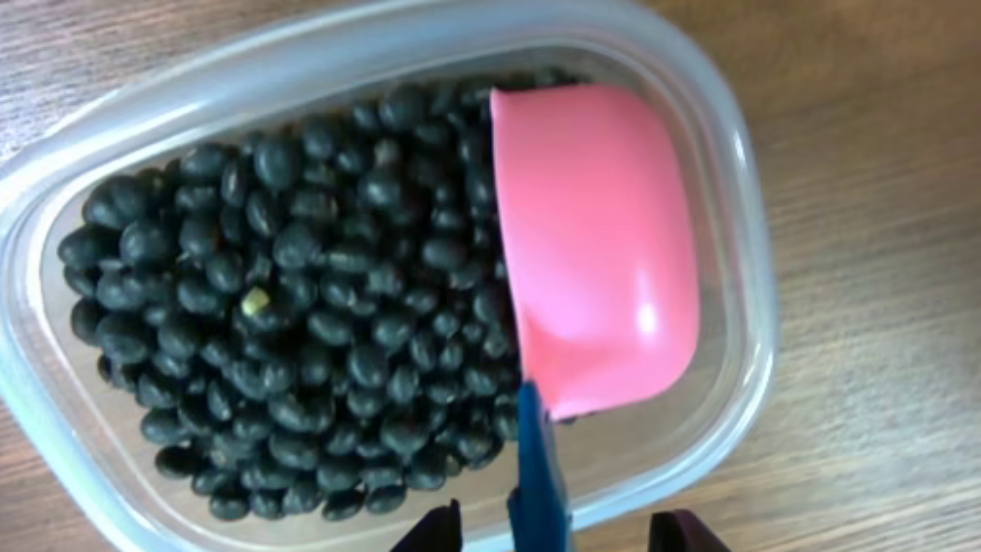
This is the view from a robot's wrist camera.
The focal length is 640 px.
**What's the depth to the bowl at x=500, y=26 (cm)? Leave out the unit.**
11.3

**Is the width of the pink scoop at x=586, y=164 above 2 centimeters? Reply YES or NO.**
YES

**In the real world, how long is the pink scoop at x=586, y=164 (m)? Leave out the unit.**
0.069

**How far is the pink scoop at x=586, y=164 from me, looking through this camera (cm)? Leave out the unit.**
12.5

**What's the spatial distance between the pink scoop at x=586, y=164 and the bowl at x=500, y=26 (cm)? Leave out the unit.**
3.0

